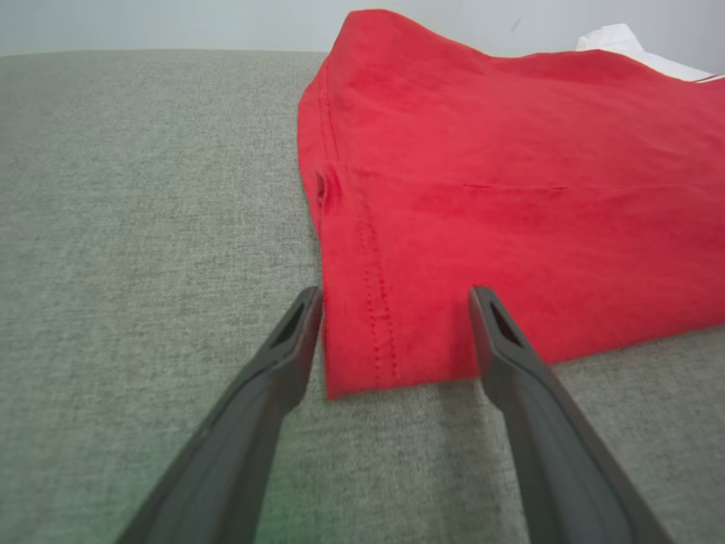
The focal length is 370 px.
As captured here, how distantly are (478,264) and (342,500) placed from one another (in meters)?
0.082

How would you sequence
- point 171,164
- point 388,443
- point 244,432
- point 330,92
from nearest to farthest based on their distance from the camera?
point 244,432 → point 388,443 → point 171,164 → point 330,92

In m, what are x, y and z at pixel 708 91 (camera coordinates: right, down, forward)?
(0.266, -0.140, 0.253)

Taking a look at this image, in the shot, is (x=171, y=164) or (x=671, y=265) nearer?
(x=671, y=265)

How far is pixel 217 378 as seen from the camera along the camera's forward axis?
0.339ft

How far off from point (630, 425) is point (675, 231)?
8.8 centimetres

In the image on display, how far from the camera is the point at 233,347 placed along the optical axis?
10.9cm

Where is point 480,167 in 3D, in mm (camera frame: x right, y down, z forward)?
(53, -47, 162)

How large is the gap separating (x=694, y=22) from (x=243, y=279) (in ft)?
2.235

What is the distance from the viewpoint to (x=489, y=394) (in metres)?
0.084

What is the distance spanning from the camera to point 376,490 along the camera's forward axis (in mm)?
90

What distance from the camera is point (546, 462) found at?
0.196 feet

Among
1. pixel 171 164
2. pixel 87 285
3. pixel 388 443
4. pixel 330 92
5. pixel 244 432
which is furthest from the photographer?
pixel 330 92

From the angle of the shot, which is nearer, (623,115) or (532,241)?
(532,241)

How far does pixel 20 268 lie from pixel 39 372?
43 mm

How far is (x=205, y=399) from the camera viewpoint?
10.0cm

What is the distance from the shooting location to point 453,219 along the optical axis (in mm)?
140

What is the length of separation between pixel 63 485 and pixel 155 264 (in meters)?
0.065

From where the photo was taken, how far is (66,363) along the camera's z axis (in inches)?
4.12

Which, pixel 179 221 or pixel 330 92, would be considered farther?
pixel 330 92

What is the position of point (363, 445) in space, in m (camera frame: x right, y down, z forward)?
(0.000, 0.044, 0.096)

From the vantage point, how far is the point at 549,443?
0.202 feet

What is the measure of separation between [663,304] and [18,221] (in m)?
0.233
